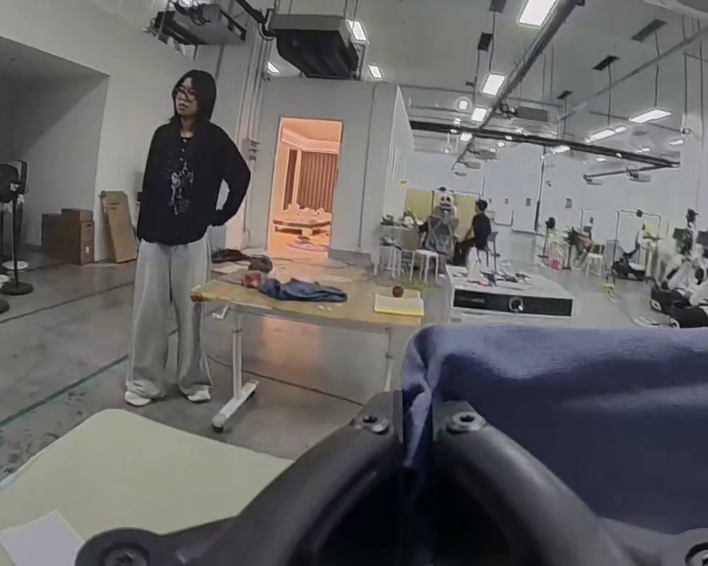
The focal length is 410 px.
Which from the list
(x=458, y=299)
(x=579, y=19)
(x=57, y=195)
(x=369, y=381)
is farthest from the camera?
(x=579, y=19)

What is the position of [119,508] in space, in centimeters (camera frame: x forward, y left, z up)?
(67.0, 48.0, -46.4)

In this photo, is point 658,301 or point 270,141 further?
point 270,141

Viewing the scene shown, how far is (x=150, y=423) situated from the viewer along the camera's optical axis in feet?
3.252

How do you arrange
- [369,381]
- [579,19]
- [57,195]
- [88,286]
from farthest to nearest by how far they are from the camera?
[579,19] > [57,195] > [88,286] > [369,381]

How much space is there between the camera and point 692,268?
399.6 cm

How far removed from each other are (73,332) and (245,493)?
8.831 feet

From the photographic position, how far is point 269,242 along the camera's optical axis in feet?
23.258

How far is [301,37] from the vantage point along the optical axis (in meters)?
4.964

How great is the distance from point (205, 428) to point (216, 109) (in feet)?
18.052

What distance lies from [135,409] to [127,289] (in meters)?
2.415

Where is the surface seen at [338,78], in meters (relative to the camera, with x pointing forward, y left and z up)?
(6.279, 0.344, 3.399)

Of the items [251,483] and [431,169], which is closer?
[251,483]

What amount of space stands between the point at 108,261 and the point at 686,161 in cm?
911.5

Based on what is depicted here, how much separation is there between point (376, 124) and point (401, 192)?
143.4cm

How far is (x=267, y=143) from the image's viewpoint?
6.678 m

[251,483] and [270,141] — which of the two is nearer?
[251,483]

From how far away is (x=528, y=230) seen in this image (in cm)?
758.0

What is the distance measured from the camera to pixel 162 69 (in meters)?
4.997

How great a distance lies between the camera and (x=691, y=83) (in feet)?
15.858

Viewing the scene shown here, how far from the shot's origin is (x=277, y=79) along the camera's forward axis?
6.394m

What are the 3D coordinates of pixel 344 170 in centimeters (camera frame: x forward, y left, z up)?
(657.7, 17.8, 185.2)

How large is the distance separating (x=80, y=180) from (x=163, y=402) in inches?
151.72
